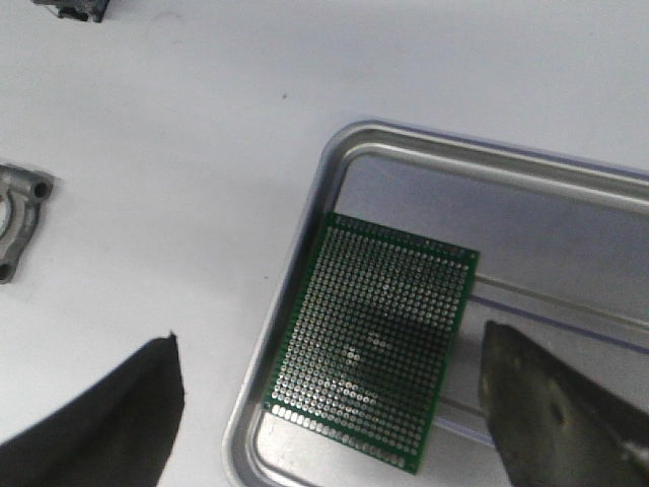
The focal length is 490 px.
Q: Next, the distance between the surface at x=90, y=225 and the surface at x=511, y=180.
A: 0.174m
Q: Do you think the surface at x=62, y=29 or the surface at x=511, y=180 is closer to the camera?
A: the surface at x=511, y=180
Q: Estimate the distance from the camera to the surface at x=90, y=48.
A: 0.243m
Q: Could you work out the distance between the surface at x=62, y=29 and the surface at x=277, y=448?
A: 0.225m
